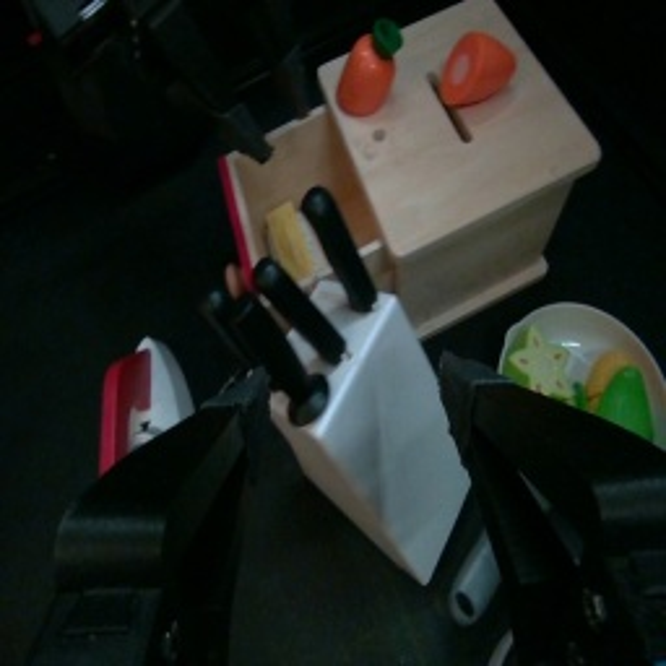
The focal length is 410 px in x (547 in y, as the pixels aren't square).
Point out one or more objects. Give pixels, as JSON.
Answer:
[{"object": "white knife block", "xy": [370, 417]}]

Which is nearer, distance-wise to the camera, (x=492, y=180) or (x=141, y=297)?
(x=492, y=180)

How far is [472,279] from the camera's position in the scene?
0.319 metres

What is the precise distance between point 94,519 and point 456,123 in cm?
29.2

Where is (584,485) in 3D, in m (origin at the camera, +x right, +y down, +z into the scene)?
(0.047, 0.020, 0.076)

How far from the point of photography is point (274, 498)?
317mm

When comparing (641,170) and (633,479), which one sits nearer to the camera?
(633,479)

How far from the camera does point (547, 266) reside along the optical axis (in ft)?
1.163

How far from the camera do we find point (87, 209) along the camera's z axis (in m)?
0.437

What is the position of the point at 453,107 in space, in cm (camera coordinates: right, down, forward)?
(8.6, -12.5, 28.9)

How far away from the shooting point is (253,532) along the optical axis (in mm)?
310

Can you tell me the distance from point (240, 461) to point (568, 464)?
0.084 metres

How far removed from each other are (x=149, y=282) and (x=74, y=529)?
0.356 m

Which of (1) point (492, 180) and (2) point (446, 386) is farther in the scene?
(1) point (492, 180)

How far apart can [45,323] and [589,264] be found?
0.505m

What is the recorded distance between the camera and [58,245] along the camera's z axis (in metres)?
0.426

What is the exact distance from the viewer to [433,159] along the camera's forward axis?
275 millimetres

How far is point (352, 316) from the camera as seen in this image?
0.229 meters
